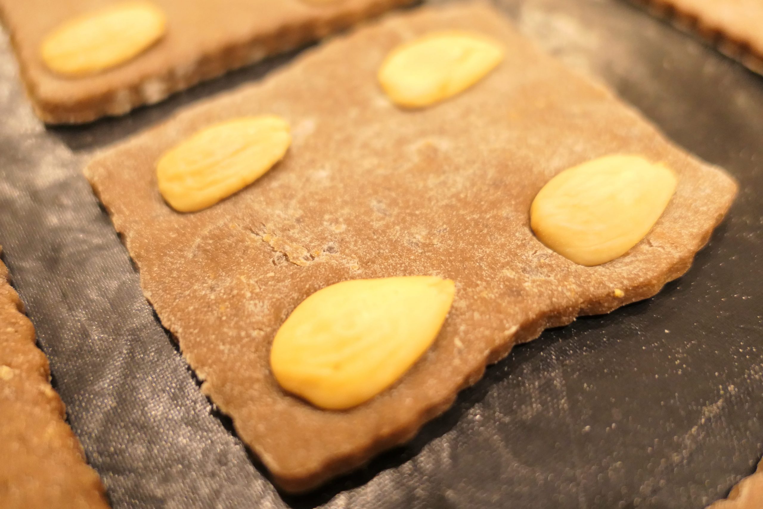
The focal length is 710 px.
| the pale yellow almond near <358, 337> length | 2.1 cm |
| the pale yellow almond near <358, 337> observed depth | 7.4 cm |
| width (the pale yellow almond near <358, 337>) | 1.2 cm |
